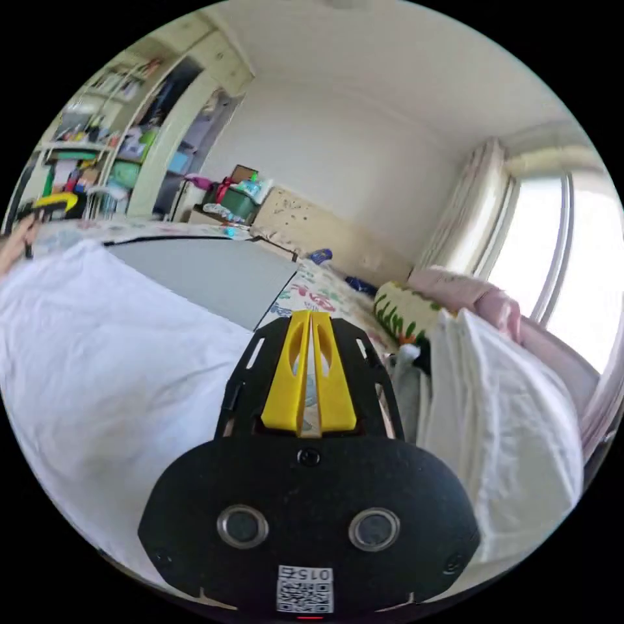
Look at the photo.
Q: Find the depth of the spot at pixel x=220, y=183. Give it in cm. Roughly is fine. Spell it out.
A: one hundred sixty-six centimetres
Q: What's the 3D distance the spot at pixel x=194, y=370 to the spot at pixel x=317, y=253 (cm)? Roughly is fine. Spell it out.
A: two hundred six centimetres
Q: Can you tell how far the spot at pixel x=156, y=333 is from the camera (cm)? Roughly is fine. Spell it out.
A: twenty-three centimetres
